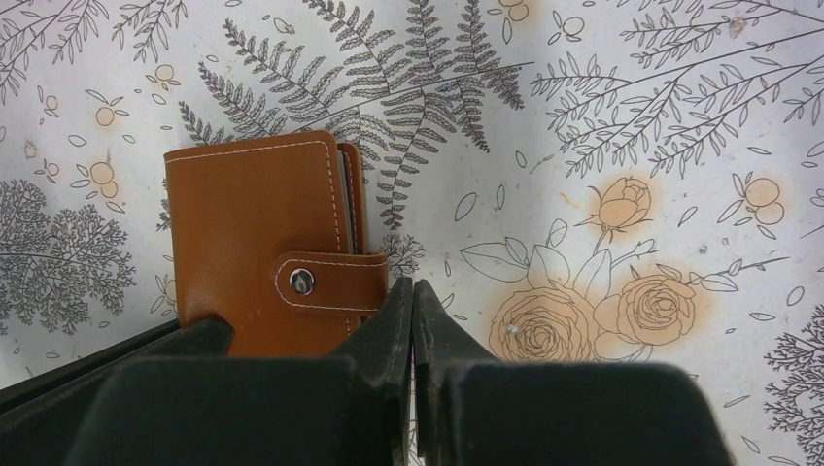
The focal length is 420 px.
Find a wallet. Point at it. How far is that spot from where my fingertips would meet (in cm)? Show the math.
Where the fingertips would meet: pixel (413, 289), depth ~ 14.9 cm
Wallet: pixel (279, 272), depth ~ 15.0 cm
Ahead = object depth - fingertip depth = 15.0 - 14.9 = 0.1 cm
Right of the fingertips ~ -4.8 cm
Down from the fingertips ~ -0.6 cm
Straight-line distance = sqrt(ahead**2 + right**2 + down**2) = sqrt(0.1**2 + (-4.8)**2 + (-0.6)**2) = 4.8 cm
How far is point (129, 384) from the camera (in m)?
0.033
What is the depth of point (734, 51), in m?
0.138
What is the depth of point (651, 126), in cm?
14.4
